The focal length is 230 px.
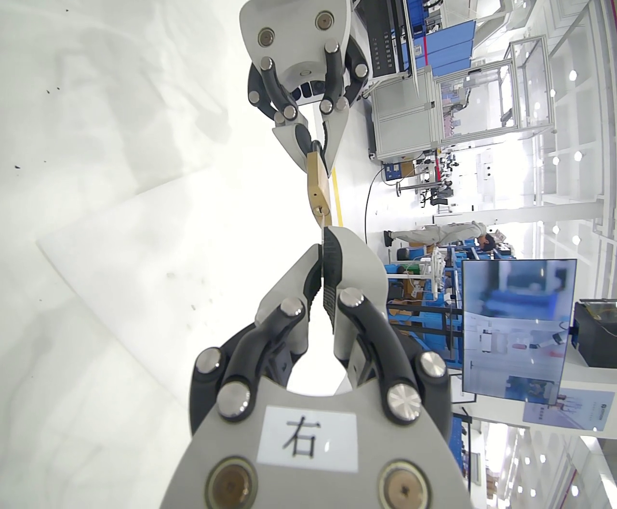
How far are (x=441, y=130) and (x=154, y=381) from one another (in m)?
3.239

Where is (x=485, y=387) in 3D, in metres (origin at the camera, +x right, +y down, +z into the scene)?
(1.614, 1.347, 2.030)

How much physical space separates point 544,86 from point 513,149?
3.689 metres

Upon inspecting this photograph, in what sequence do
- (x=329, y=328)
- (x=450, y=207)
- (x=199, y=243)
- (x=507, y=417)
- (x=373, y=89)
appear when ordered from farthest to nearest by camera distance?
(x=450, y=207) → (x=507, y=417) → (x=373, y=89) → (x=329, y=328) → (x=199, y=243)

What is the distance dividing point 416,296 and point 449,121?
7.137 ft

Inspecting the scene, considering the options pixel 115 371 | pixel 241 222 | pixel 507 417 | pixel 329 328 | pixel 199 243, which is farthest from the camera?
pixel 507 417

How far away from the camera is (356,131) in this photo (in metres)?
2.734

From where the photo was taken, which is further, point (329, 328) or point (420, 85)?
point (420, 85)

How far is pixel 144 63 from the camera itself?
234 mm

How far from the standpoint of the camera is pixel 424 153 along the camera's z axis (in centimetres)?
300.8

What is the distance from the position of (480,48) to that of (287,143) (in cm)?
943.9

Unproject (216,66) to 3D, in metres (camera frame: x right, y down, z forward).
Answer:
(-0.136, -0.250, 0.310)

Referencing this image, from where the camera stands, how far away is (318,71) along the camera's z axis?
0.182 meters

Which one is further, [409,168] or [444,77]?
[409,168]

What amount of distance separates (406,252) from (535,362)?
93.53 inches

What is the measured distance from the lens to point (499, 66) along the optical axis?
88.35 inches

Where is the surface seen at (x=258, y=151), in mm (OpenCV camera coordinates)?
(-88, -152, 376)

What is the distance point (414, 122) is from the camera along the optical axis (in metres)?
2.722

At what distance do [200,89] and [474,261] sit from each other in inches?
89.49

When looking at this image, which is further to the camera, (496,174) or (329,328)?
(496,174)

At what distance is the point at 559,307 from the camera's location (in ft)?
5.596

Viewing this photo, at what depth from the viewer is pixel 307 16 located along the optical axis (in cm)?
15.7

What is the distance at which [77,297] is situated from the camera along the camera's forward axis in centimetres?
19.0
